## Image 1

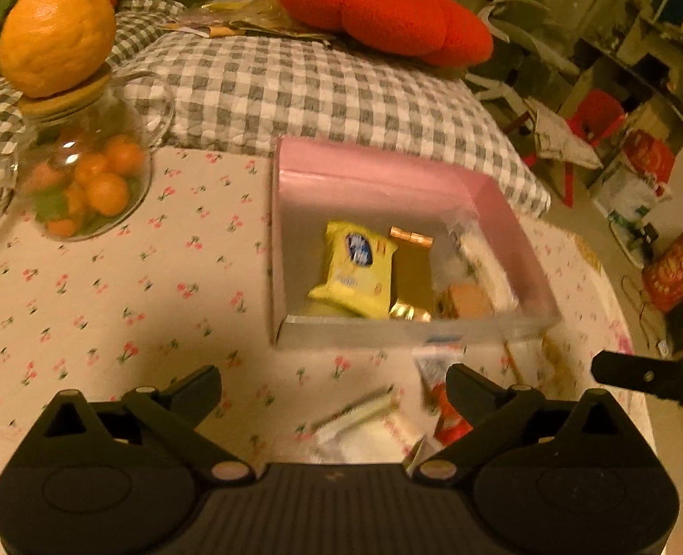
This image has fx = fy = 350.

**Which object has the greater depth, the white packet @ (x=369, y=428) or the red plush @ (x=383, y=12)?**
I think the red plush.

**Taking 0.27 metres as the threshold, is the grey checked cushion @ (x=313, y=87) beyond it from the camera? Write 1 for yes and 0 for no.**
1

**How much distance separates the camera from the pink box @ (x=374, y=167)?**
About 0.363 metres.

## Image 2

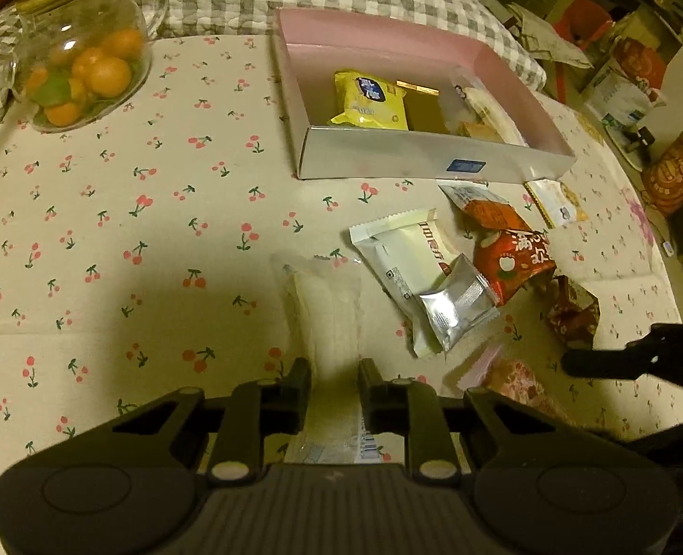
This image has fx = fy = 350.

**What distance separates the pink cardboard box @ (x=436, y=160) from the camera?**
Maybe 0.238 metres.

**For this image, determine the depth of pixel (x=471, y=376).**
0.195 metres.

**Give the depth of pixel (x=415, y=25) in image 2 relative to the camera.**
The camera is 0.311 metres from pixel (x=415, y=25) in image 2.

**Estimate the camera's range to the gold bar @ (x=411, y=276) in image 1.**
It's roughly 0.299 metres from the lens.

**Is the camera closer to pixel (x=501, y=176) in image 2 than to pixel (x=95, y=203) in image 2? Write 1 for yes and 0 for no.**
0

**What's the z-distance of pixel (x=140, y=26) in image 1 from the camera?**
That's 0.423 metres.

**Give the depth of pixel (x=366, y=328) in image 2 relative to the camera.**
0.197 metres or so.

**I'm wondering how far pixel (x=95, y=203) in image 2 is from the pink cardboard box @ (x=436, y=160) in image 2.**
approx 0.241 metres

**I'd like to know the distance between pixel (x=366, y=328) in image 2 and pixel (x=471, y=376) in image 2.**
They're about 0.071 metres apart.

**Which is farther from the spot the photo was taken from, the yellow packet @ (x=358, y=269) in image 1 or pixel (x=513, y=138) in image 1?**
Pixel (x=513, y=138) in image 1.

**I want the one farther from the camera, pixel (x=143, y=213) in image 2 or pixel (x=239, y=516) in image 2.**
Pixel (x=143, y=213) in image 2 is more distant.

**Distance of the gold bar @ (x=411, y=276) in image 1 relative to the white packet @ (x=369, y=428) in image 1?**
About 0.139 metres apart.

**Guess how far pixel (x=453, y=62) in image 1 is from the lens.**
Approximately 0.442 metres.

